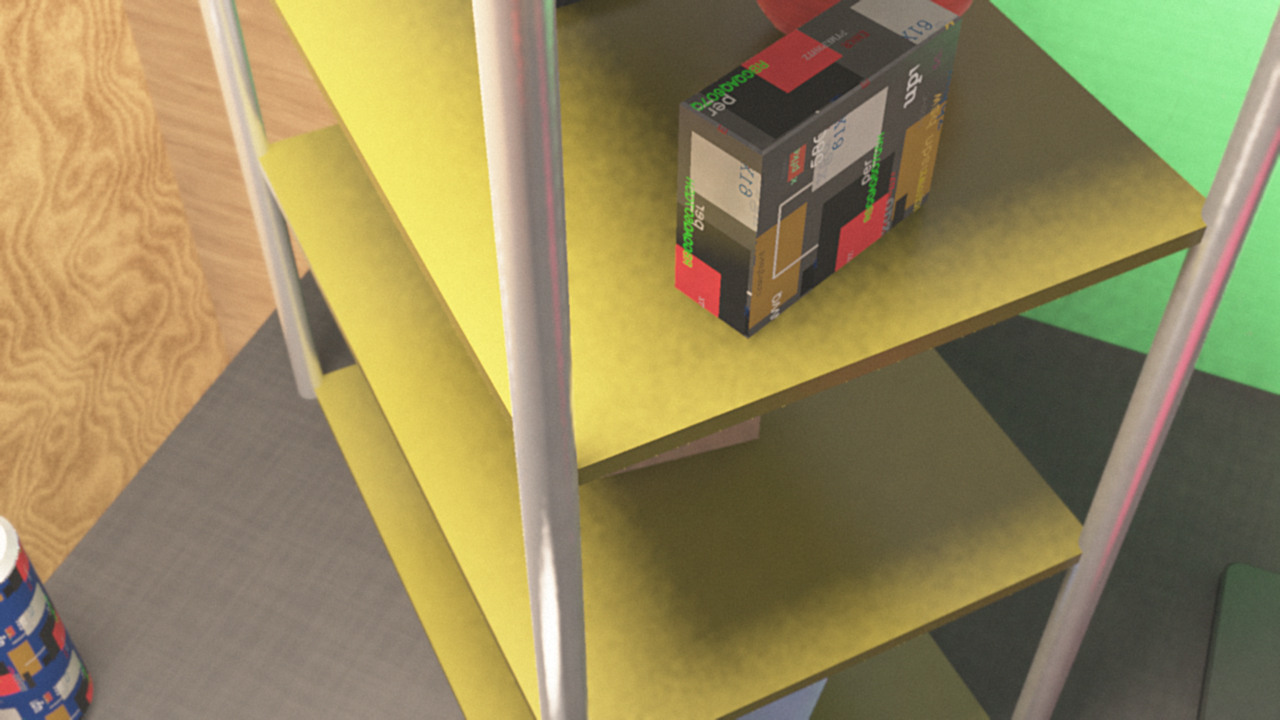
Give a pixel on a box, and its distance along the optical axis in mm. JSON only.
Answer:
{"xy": [809, 154], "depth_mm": 408}

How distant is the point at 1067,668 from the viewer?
0.670 meters

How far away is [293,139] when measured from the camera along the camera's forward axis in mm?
776

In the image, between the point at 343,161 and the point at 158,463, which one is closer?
the point at 343,161

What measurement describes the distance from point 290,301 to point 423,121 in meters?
0.359

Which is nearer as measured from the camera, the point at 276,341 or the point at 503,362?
the point at 503,362

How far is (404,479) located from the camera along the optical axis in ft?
2.807

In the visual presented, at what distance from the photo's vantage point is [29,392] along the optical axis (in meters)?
1.179

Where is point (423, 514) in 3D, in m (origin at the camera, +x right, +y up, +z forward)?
(-0.119, -0.085, 0.840)

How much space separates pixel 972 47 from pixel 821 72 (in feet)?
0.473

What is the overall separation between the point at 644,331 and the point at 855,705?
380 millimetres

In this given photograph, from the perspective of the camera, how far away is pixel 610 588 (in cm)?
59.7

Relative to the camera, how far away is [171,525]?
844 millimetres

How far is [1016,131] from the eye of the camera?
506 mm

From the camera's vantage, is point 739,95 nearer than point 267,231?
Yes

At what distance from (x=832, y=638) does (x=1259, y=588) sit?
33.6 cm

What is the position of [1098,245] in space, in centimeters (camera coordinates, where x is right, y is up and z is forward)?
(14.1, 3.5, 47.0)

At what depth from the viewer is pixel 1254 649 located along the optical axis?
2.556ft
